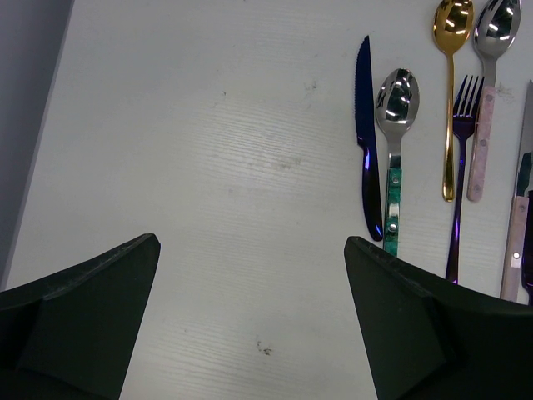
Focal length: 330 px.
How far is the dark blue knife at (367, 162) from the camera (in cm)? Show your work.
Physical size ~ 19.9 cm
Edge pixels: (360, 48), (373, 238)
Size in the image = sqrt((373 - 360)**2 + (238 - 48)**2) = 190 px
Distance from the camera = focal length * physical size / size in the image = 330 * 19.9 / 190 = 34.6 cm
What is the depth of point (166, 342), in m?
0.326
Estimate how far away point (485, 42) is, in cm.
32.2
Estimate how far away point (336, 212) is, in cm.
32.7
